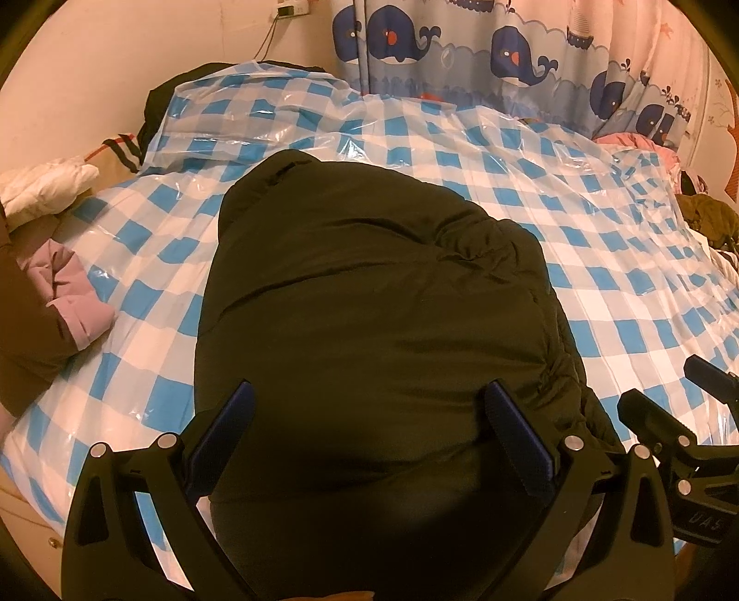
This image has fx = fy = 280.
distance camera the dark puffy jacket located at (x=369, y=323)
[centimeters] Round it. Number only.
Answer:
13
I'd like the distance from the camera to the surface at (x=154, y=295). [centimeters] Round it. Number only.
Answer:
29
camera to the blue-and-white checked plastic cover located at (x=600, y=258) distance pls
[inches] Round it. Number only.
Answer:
15
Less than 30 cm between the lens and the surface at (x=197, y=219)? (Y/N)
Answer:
N
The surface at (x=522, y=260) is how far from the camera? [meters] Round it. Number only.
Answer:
0.17
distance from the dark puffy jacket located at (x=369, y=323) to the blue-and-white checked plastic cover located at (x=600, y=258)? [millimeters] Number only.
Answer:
502
